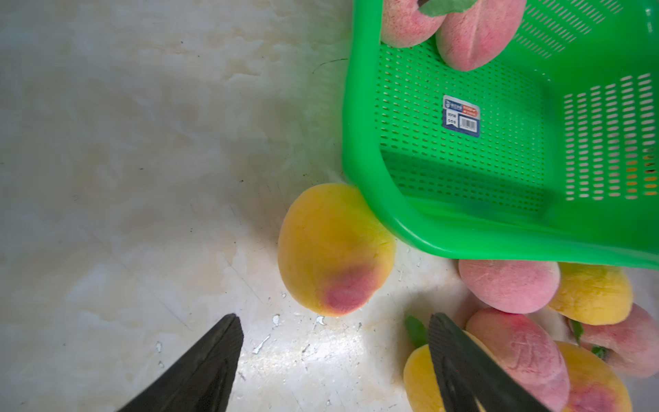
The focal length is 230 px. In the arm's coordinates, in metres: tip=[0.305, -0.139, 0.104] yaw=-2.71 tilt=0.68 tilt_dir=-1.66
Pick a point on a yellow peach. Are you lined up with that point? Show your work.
Yellow peach: at (337, 246)
Where the gripper would land if lowered vertically: (309, 305)
Error right in the image ≈ 0.010 m
Error up in the image ≈ 0.029 m
Image right, in the arm's axes = (cos(yaw), sin(yaw)) = (cos(-2.71), sin(-2.71)) = (-0.908, -0.418)
Image up, in the arm's axes = (-sin(yaw), cos(yaw)) = (0.418, -0.908)
Move = error right × image right + error up × image up = 0.010 × (-0.908, -0.418) + 0.029 × (0.418, -0.908) = (0.003, -0.031) m
New position = tip + move = (0.305, -0.139) + (0.003, -0.031) = (0.308, -0.170) m
Length of the move = √(0.003² + (-0.031)²) = 0.031 m
Lined up (within 0.02 m)? 0.031 ≥ 0.02, so no
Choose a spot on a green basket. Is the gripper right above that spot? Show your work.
Green basket: at (543, 189)
Where the gripper would land if lowered vertically: (309, 305)
Error right in the image ≈ 0.330 m
Error up in the image ≈ 0.080 m
Image right, in the arm's axes = (cos(yaw), sin(yaw)) = (cos(-2.71), sin(-2.71)) = (-0.908, -0.418)
Image up, in the arm's axes = (-sin(yaw), cos(yaw)) = (0.418, -0.908)
Move = error right × image right + error up × image up = 0.330 × (-0.908, -0.418) + 0.080 × (0.418, -0.908) = (-0.266, -0.211) m
New position = tip + move = (0.305, -0.139) + (-0.266, -0.211) = (0.039, -0.350) m
Length of the move = √((-0.266)² + (-0.211)²) = 0.340 m
Lined up (within 0.02 m)? 0.340 ≥ 0.02, so no
